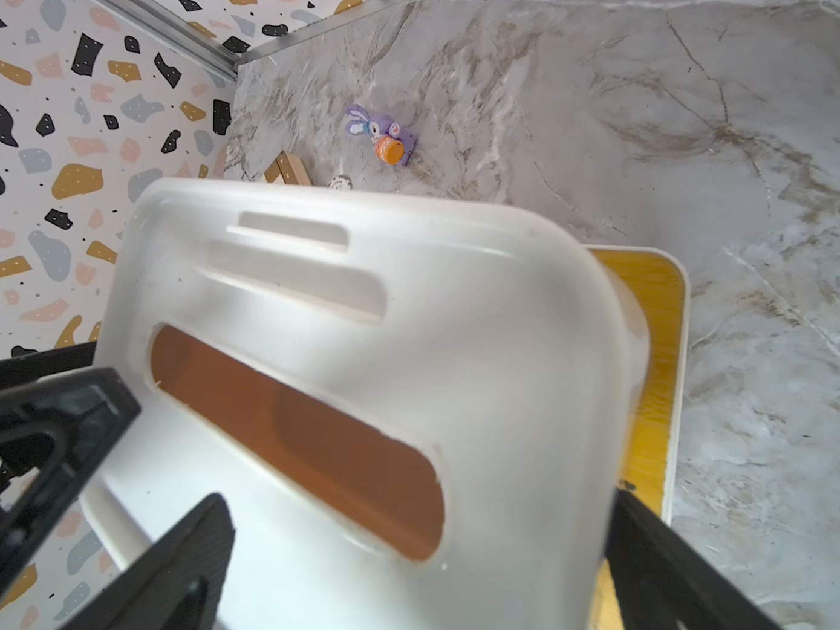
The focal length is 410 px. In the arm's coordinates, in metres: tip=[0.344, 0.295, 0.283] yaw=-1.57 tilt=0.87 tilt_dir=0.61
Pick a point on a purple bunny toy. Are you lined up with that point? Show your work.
Purple bunny toy: at (383, 136)
Spot straight below the gripper: (615, 423)
Offset right in the picture ≈ -0.191 m
Offset up in the picture ≈ 0.261 m
Picture right, in the arm's axes = (cos(yaw), sin(yaw)) = (cos(-1.57), sin(-1.57)) = (0.001, -1.000)
Picture up, in the arm's axes = (-sin(yaw), cos(yaw)) = (1.000, 0.001)
Move = offset right × picture right + offset up × picture up = -0.191 × (0.001, -1.000) + 0.261 × (1.000, 0.001) = (0.261, 0.191) m
New position = tip + move = (0.344, 0.295) + (0.261, 0.191) = (0.605, 0.486) m
Distance to move = √(0.261² + 0.191²) = 0.323 m
Lined up (within 0.02 m)? 0.323 ≥ 0.02, so no
